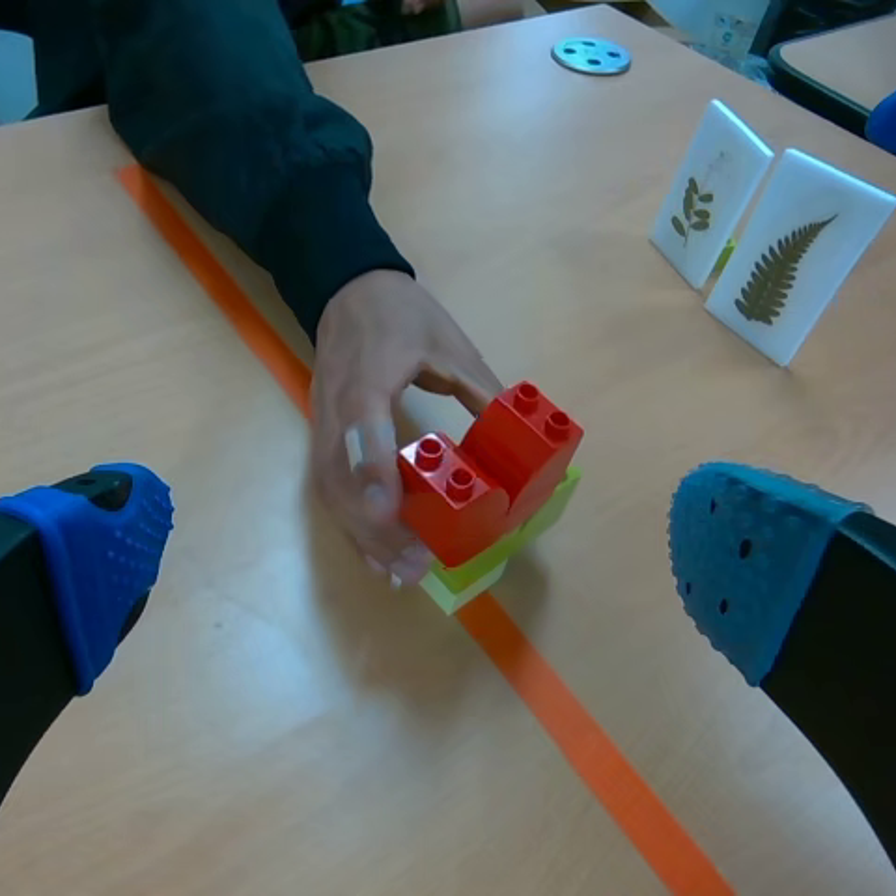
(1) Measure the width of the fern card at [784, 256] from the image.
Solution: 60 mm
(2) Give me the direct distance from the fern card at [784, 256] to the sprig card at [697, 195].
Solution: 83 mm
(3) If you measured the fern card at [784, 256] with a tape, what would you get along its longest side?
Solution: 103 mm
